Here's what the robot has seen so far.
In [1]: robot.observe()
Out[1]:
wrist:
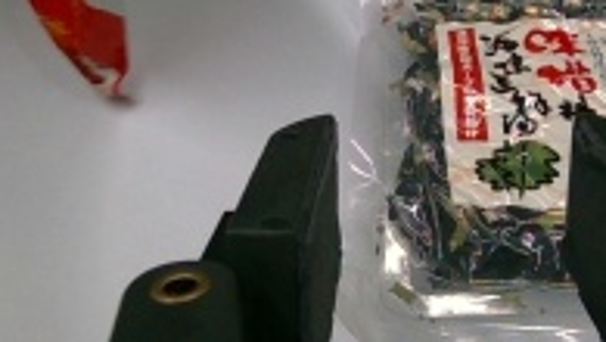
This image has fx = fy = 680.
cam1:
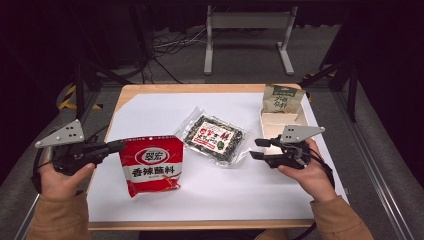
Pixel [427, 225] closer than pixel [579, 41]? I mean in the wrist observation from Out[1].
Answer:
Yes
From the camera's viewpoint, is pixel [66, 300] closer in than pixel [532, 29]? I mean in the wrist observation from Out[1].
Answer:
Yes
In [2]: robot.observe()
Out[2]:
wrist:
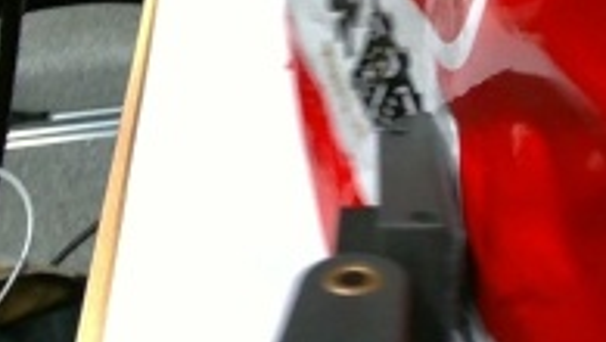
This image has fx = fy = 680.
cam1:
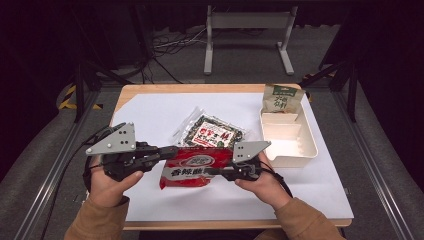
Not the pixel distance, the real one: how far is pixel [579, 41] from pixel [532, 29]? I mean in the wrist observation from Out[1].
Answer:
24 millimeters
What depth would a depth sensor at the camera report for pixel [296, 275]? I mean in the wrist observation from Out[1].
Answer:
76 millimeters
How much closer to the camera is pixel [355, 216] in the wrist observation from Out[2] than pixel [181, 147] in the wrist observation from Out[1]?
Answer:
224 millimeters
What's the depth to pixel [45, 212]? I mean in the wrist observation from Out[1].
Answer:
301 millimeters
